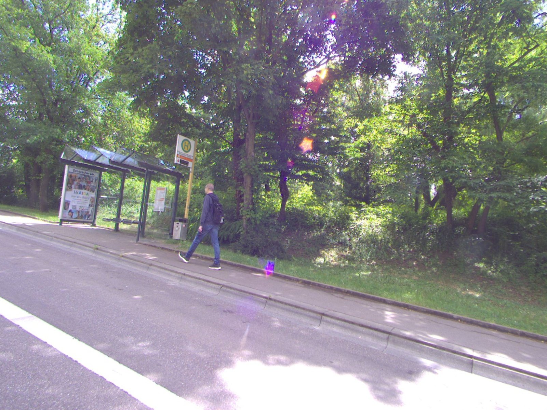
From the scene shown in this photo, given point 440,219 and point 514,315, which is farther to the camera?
point 440,219

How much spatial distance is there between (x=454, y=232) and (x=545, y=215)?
13.0 feet

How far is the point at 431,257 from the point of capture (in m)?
11.4

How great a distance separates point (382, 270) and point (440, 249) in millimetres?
2767

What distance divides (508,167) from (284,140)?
8016mm

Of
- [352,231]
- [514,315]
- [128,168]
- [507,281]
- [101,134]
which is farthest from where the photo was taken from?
[101,134]

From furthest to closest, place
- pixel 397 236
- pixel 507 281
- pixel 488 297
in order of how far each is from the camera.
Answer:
pixel 397 236 → pixel 507 281 → pixel 488 297

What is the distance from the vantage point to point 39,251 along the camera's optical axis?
7615 mm

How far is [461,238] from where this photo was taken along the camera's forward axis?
12.0 m

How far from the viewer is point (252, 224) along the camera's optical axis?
1136 centimetres

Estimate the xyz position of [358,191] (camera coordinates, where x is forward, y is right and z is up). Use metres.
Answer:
(22.73, 5.76, 0.88)

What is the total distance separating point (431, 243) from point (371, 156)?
9.14m

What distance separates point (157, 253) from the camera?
8941mm

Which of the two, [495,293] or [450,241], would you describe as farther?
[450,241]

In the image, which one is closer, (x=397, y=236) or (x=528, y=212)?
(x=528, y=212)

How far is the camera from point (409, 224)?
46.9ft

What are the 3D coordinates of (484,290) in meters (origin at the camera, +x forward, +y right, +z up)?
(9.03, 5.69, -2.22)

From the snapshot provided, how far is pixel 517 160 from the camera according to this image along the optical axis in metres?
10.6

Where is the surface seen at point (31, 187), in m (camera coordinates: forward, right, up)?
(20.80, -14.83, 1.03)

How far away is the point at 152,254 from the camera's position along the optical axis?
8708 mm

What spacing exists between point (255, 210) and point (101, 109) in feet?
44.6

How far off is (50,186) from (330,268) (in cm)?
1963

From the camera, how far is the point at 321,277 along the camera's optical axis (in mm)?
8086
